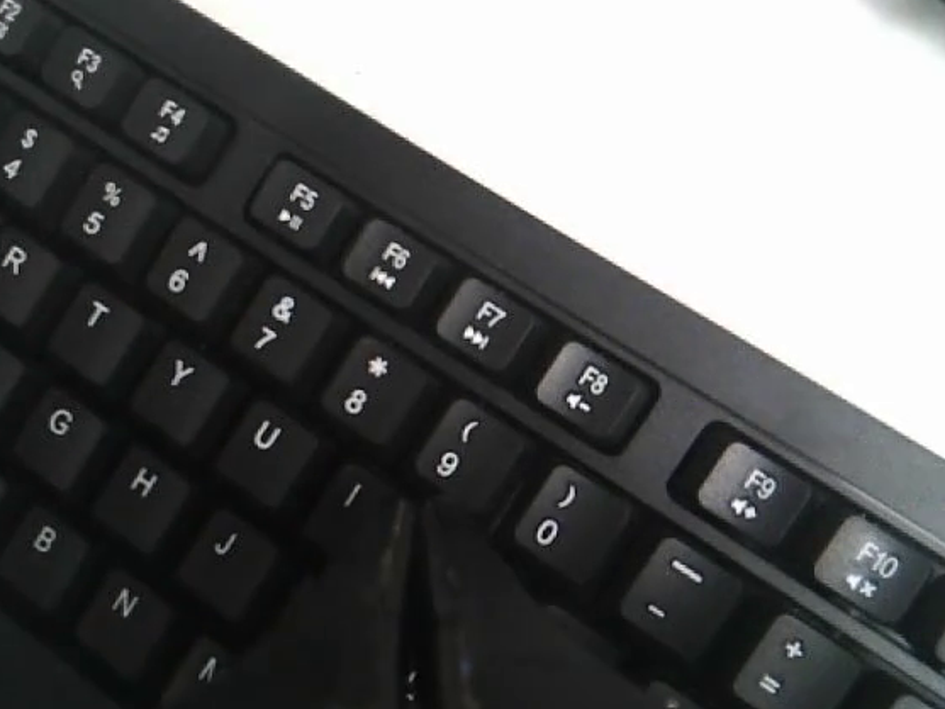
Sideways distance, fingertips to the keyboard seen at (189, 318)? Tell me briefly.
That's 1.5 inches left.
From the gripper's perspective, how far above or below its aim is the keyboard? Tell me briefly.
1.2 inches up in the tool frame.
